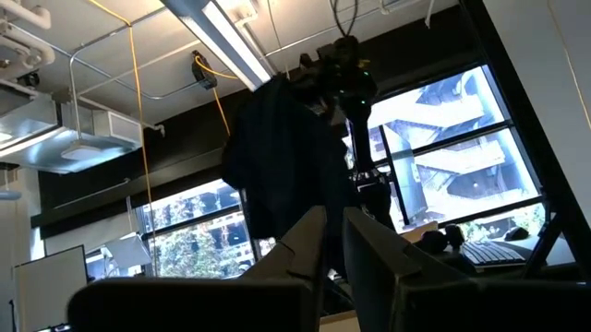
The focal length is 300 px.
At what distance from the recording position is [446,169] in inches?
117.91

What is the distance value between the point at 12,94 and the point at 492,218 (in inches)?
163.82

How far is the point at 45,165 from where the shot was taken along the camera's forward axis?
130.69 inches

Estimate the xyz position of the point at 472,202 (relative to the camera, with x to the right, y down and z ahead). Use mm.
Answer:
(1704, 328, 2906)

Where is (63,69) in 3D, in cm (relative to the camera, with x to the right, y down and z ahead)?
(-208.1, -88.1, 261.7)

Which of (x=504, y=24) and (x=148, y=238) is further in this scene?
(x=148, y=238)

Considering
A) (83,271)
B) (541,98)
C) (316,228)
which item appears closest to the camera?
(316,228)

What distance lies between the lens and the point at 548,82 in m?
2.42

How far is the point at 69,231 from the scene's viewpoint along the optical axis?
367.0cm

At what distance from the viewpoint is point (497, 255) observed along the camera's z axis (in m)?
0.87

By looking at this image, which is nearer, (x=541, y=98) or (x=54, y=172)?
(x=541, y=98)

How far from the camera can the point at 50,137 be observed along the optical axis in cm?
289.2

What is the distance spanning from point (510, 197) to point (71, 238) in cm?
492.7

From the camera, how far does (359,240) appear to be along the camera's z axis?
0.259 feet

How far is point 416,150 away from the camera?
3054mm

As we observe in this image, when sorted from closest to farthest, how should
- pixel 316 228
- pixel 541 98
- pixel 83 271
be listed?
pixel 316 228, pixel 541 98, pixel 83 271

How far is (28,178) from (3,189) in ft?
1.39

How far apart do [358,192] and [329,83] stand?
29.8cm

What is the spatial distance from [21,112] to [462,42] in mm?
4120

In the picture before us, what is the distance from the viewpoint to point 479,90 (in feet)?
9.76

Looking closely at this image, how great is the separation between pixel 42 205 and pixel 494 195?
5.24 metres

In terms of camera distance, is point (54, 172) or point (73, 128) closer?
point (73, 128)

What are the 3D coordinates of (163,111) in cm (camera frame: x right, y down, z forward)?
(-157.6, -68.0, 349.0)
